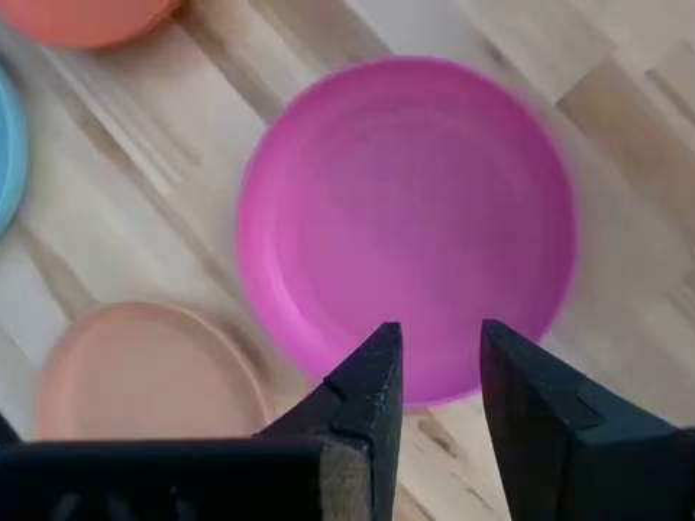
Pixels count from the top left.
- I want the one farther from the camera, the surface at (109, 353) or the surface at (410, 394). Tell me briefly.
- The surface at (109, 353) is farther.
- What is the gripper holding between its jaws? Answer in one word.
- Nothing
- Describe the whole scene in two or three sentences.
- Several round, plate-like items in different colours lie on a light wooden surface with a diagonal plank pattern. A bright magenta plate is the most prominent, with a peach one to its lower left and parts of an orange item and a blue item at the edges. The dark jaws of a gripper reach in from the bottom.
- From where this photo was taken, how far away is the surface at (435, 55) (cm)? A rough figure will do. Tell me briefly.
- Close to 27 centimeters.
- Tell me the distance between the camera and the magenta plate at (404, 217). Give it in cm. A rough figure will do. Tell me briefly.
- The camera is 28 centimeters from the magenta plate at (404, 217).
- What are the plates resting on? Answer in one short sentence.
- The plates are on a wooden surface.
